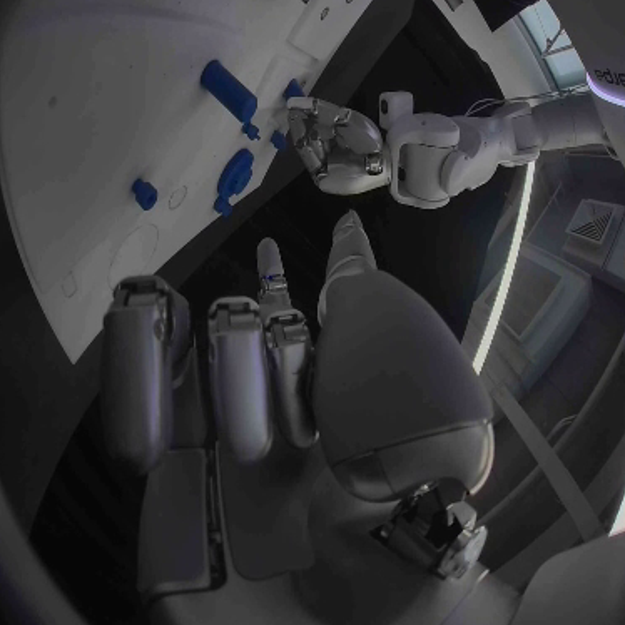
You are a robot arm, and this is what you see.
Operator: So how far away from us is the spot at <196, 79> in this picture?
A. 178 mm B. 95 mm
Robot: B
Operator: So how far away from us is the spot at <166, 213> in this picture?
A. 93 mm B. 183 mm
Robot: B
Operator: So how far away from us is the spot at <141, 149> in this picture?
A. 28 mm B. 42 mm C. 63 mm D. 95 mm
Robot: D
Operator: So how far away from us is the spot at <271, 124> in this picture?
A. 579 mm B. 1244 mm C. 270 mm D. 125 mm
Robot: C
Operator: So how far away from us is the spot at <294, 112> in this picture?
A. 147 mm B. 234 mm
Robot: B
Operator: So how far away from us is the spot at <233, 161> in this picture?
A. 519 mm B. 237 mm C. 50 mm D. 108 mm
Robot: B
